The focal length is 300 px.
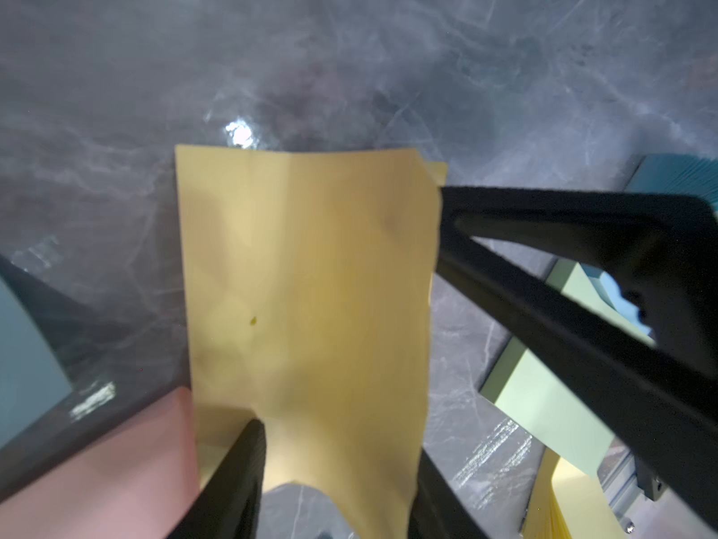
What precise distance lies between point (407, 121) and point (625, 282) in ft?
0.250

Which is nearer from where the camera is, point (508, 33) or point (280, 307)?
point (280, 307)

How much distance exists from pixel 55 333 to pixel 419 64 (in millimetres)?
133

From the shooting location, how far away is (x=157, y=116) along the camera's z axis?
0.236 ft

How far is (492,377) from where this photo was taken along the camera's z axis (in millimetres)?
158

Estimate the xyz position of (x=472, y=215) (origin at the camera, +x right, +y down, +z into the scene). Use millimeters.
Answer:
(27, -12, 76)

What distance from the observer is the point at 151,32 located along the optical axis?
6.8cm

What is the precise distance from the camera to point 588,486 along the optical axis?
8.37 inches

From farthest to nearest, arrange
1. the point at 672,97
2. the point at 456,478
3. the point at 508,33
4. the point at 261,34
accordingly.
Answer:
the point at 672,97 > the point at 456,478 > the point at 508,33 > the point at 261,34

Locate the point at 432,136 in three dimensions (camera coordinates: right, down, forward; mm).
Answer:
(26, -46, 114)

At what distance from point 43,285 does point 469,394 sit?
16.8 centimetres

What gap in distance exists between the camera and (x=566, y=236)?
0.082 m

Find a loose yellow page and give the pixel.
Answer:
(307, 280)

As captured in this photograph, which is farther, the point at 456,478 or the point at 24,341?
the point at 456,478

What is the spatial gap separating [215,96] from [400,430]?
9.1cm

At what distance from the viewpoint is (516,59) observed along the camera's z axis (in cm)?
12.6

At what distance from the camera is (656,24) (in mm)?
165

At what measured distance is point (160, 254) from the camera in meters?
0.079
